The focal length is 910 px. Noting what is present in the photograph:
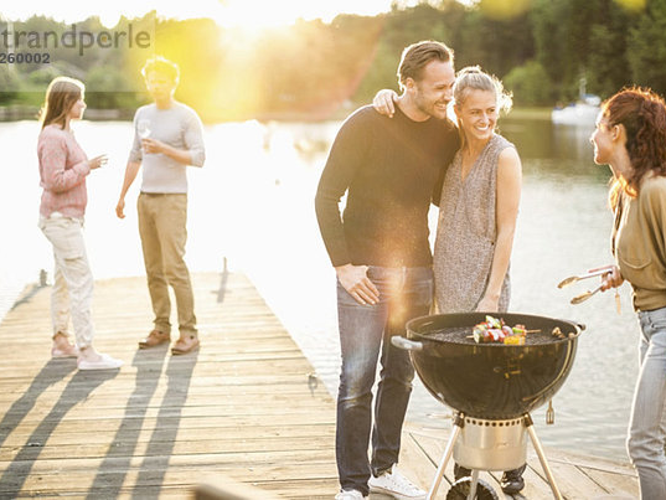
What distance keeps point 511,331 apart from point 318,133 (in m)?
62.9

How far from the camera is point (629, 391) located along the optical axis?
831 cm

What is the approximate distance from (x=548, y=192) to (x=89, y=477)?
23.2m

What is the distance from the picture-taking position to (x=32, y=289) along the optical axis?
8584 millimetres

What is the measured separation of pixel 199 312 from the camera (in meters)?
7.44

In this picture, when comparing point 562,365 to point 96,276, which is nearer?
point 562,365

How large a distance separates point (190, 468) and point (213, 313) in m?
3.51

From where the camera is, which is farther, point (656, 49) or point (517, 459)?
point (656, 49)

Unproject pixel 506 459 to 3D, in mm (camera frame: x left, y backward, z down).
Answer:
(-558, -2935, 673)

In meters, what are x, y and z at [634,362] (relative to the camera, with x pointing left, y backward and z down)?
(-3.01, -9.10, 1.13)

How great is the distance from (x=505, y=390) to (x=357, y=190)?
3.23 ft

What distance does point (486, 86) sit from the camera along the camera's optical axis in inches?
124

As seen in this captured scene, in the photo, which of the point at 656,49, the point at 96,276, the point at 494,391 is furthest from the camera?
the point at 656,49

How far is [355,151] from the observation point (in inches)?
129

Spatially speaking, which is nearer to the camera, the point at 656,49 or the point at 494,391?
the point at 494,391

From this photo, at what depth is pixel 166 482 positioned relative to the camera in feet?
12.3

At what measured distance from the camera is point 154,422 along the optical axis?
4561mm

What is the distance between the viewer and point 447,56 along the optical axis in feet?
10.5

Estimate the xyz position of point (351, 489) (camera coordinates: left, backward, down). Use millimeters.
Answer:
(-70, -3453, 903)

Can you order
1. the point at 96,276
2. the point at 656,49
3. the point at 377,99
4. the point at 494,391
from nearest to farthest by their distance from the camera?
the point at 494,391 → the point at 377,99 → the point at 96,276 → the point at 656,49

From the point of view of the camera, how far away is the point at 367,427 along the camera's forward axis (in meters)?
3.46

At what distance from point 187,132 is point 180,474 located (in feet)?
8.20

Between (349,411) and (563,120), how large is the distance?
261 feet
